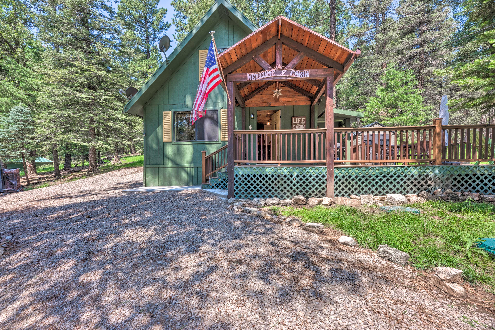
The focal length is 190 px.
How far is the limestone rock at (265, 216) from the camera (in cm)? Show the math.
Endpoints: (257, 213), (272, 217)
Actual size ≈ 34.9 cm
Size in pixels = √((272 − 257)² + (217 − 213)²) = 16 px
Depth = focal length × actual size ÷ size in pixels = 190 × 34.9 ÷ 16 = 414.4 cm
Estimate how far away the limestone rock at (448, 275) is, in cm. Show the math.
Endpoints: (433, 269), (462, 272)
Actual size ≈ 29.9 cm
Size in pixels = √((462 − 433)² + (272 − 269)²) = 29 px
Depth = focal length × actual size ÷ size in pixels = 190 × 29.9 ÷ 29 = 195.9 cm
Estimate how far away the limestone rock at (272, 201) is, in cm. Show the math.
Endpoints: (264, 201), (279, 200)
Actual size ≈ 38.2 cm
Size in pixels = √((279 − 264)² + (201 − 200)²) = 15 px
Depth = focal length × actual size ÷ size in pixels = 190 × 38.2 ÷ 15 = 483.9 cm
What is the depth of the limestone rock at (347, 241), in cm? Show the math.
Endpoints: (338, 238), (356, 244)
Actual size ≈ 28.1 cm
Size in pixels = √((356 − 338)² + (244 − 238)²) = 19 px
Depth = focal length × actual size ÷ size in pixels = 190 × 28.1 ÷ 19 = 281.0 cm
